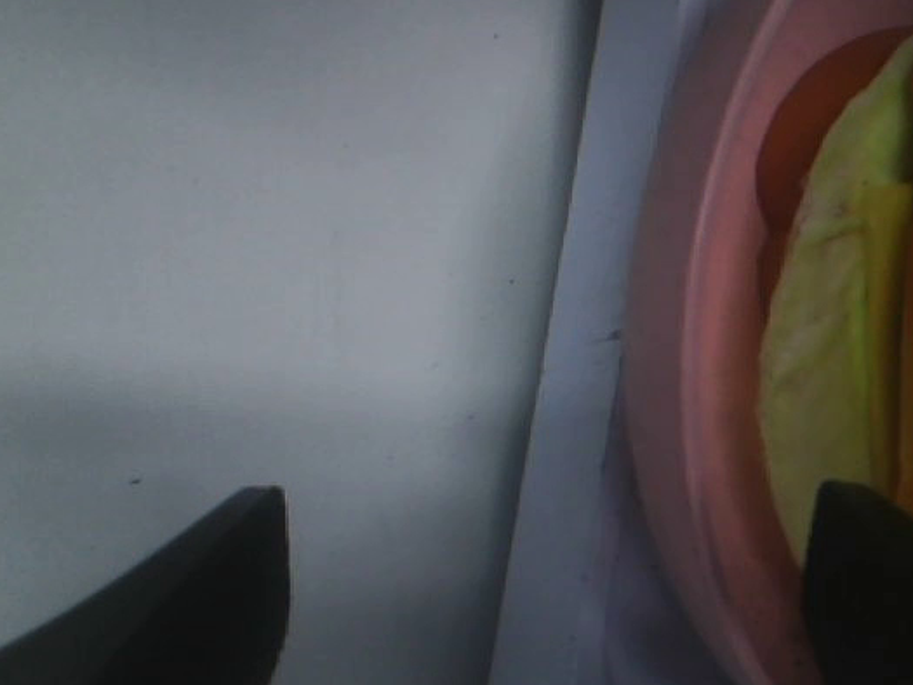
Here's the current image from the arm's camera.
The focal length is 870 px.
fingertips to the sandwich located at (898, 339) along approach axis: 6.5cm
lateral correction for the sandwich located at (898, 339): right
